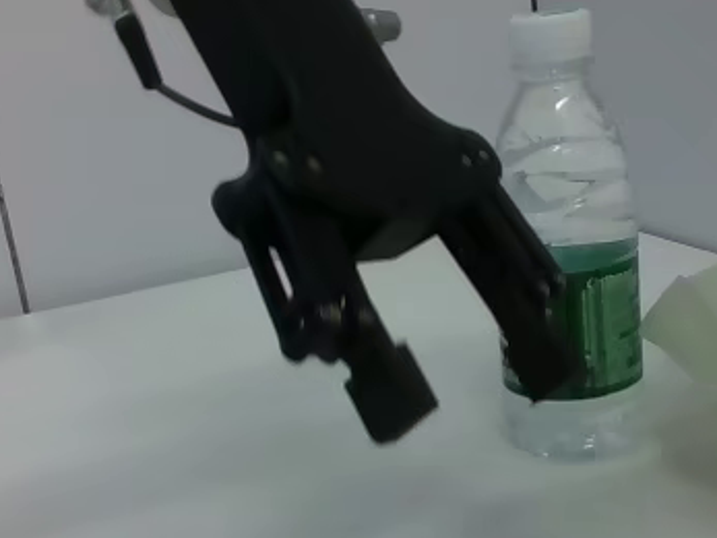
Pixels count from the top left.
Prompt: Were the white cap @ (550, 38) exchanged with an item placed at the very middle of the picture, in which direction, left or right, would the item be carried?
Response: Right.

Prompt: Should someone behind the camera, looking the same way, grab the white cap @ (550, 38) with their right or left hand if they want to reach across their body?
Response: Left.

